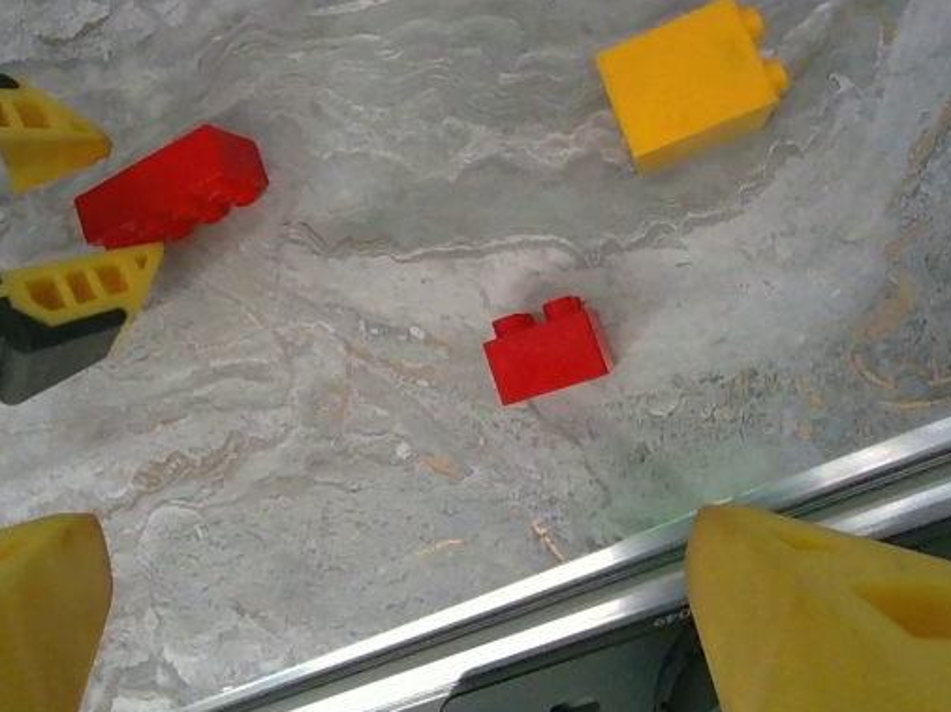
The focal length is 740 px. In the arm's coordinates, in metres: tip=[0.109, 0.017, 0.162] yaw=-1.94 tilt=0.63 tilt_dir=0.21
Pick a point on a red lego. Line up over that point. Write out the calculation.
Red lego: pixel (207, 173)
Where the gripper would land: (576, 409)
Error right in the picture: about -0.115 m
Error up in the picture: about 0.082 m
Picture right, in the arm's axes = (cos(yaw), sin(yaw)) = (cos(-1.94), sin(-1.94)) = (-0.361, -0.933)
Picture up, in the arm's axes = (-sin(yaw), cos(yaw)) = (0.933, -0.361)
Move = error right * picture right + error up * picture up = -0.115 * (-0.361, -0.933) + 0.082 * (0.933, -0.361) = (0.118, 0.078) m
New position = tip + move = (0.109, 0.017) + (0.118, 0.078) = (0.227, 0.095) m
Length of the move = sqrt(0.118^2 + 0.078^2) = 0.141 m
Already lined up (within 0.02 m)? 0.141 >= 0.02, so no
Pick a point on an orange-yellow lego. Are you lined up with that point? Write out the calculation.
Orange-yellow lego: pixel (692, 85)
Where the gripper would land: (576, 409)
Error right in the picture: about 0.039 m
Error up in the picture: about 0.091 m
Picture right, in the arm's axes = (cos(yaw), sin(yaw)) = (cos(-1.94), sin(-1.94)) = (-0.361, -0.933)
Picture up, in the arm's axes = (-sin(yaw), cos(yaw)) = (0.933, -0.361)
Move = error right * picture right + error up * picture up = 0.039 * (-0.361, -0.933) + 0.091 * (0.933, -0.361) = (0.071, -0.069) m
New position = tip + move = (0.109, 0.017) + (0.071, -0.069) = (0.180, -0.052) m
Length of the move = sqrt(0.071^2 + (-0.069)^2) = 0.099 m
Lined up (within 0.02 m)? 0.099 >= 0.02, so no
